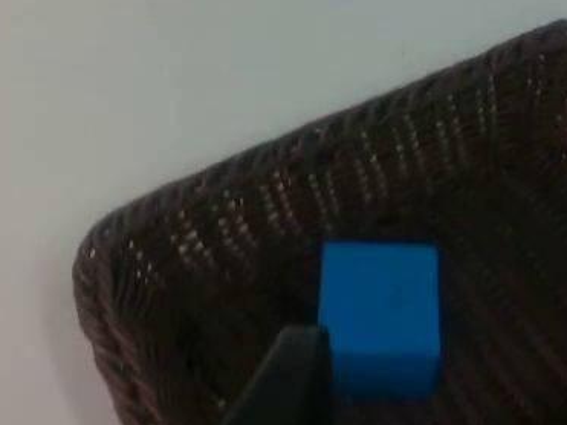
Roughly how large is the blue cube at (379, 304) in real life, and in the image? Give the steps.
Real size ≈ 6.9 cm
Opposite edges: (379, 243), (379, 398)
Apparent size = 398 − 243 = 155 px
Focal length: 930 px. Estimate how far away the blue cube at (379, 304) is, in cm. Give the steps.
Depth = focal length × real size / apparent size = 930 × 6.9 / 155 = 41.4 cm
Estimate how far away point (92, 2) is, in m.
0.562
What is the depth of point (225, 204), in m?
0.417
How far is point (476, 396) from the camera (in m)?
0.414
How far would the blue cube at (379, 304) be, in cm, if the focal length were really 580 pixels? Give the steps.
Depth = focal length × real size / apparent size = 580 × 6.9 / 155 = 25.8 cm
